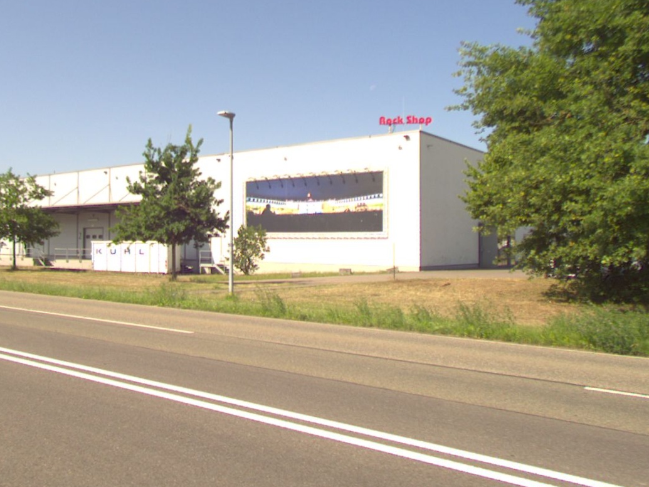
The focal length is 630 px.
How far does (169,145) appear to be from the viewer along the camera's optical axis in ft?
88.0

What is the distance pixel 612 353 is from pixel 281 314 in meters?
6.04

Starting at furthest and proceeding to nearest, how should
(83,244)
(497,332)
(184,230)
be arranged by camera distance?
(83,244) → (184,230) → (497,332)

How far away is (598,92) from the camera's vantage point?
1445 centimetres

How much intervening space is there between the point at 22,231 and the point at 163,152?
12.7 metres

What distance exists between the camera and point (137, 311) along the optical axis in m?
14.1

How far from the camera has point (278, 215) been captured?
4563 centimetres

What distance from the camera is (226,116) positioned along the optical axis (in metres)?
17.9

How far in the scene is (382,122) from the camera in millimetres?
41589

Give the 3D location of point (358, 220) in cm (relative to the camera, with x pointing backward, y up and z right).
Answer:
(-4220, 148, 207)

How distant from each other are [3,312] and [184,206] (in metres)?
14.6

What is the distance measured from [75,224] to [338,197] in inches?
1181

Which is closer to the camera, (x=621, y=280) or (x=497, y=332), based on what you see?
(x=497, y=332)

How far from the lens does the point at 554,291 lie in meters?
22.9

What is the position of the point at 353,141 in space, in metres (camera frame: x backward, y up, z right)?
(-42.51, 6.61, 1.83)

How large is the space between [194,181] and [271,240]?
1920cm

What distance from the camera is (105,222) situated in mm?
56509

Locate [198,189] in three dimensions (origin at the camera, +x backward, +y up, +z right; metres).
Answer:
(-26.82, 2.31, -5.51)

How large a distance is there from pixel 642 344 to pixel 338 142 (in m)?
34.3

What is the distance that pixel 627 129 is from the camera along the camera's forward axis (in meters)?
14.5

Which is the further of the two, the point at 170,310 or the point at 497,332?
the point at 170,310

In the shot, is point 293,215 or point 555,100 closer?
point 555,100

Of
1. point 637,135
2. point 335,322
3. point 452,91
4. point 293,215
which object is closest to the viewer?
point 335,322
